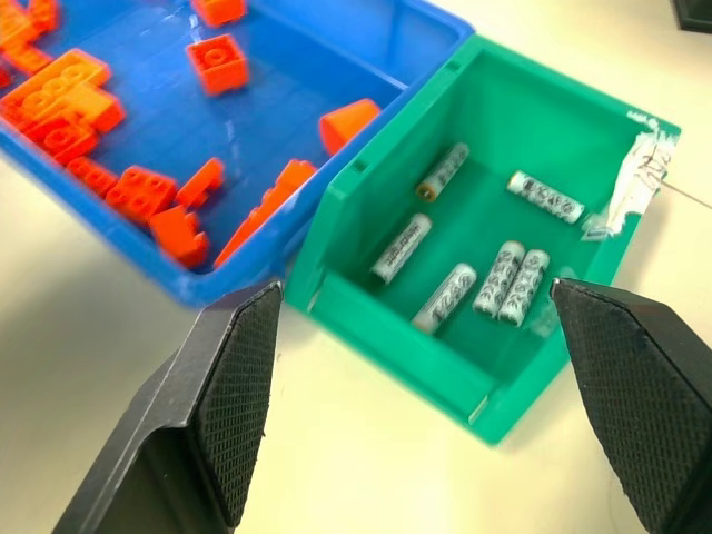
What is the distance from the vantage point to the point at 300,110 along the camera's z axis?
313 millimetres

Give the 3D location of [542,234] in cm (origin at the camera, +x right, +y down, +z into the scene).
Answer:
(12.1, -2.0, 27.7)

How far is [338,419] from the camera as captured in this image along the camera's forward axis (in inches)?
8.40

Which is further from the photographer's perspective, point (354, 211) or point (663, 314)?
point (354, 211)

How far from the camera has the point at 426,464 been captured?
8.13 inches

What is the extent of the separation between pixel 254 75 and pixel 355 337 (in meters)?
0.220

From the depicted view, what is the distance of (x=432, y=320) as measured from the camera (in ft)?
0.778

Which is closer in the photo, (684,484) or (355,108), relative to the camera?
(684,484)

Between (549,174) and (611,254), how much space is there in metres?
0.087

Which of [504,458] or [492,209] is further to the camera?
[492,209]

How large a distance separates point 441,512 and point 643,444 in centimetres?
15.4

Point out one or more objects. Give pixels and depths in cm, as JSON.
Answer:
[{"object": "green bin", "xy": [366, 323], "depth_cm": 21.6}]

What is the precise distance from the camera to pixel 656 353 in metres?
0.066

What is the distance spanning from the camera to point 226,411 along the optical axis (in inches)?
2.64

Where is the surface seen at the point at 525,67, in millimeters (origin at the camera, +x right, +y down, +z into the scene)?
(97, -110, 242)

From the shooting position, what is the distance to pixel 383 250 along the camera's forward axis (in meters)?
0.264

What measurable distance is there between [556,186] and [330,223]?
0.168 m

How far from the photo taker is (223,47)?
32.7cm
